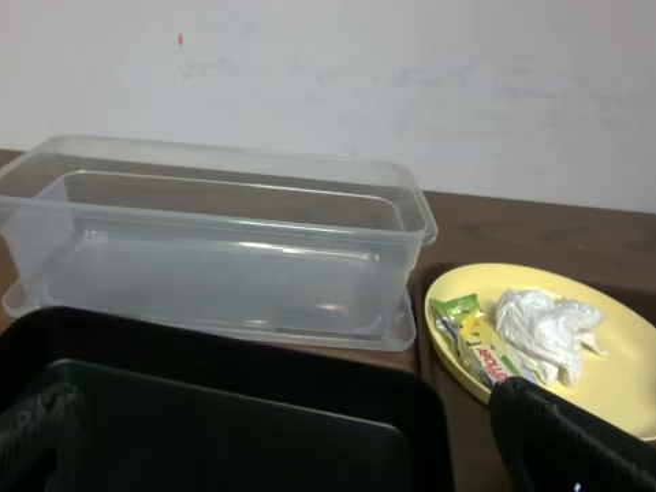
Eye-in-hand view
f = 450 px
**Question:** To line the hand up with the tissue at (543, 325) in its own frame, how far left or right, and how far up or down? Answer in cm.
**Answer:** 19 to the right, then 12 down

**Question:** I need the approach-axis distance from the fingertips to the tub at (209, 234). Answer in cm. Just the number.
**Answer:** 20

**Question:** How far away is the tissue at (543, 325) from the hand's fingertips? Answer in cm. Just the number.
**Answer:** 29

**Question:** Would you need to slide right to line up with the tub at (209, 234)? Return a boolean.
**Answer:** false

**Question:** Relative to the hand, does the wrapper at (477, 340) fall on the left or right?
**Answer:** right

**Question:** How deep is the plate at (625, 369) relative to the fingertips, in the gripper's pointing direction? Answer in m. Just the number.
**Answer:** 0.19

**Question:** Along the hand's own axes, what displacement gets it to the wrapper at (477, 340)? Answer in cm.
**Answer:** 15 to the right, then 14 down, then 20 forward

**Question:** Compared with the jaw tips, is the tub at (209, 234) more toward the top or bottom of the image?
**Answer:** top

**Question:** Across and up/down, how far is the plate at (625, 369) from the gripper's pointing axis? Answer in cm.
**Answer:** 26 to the right, then 16 down

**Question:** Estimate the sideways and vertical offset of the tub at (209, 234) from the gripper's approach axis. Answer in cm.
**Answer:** 5 to the left, then 5 down

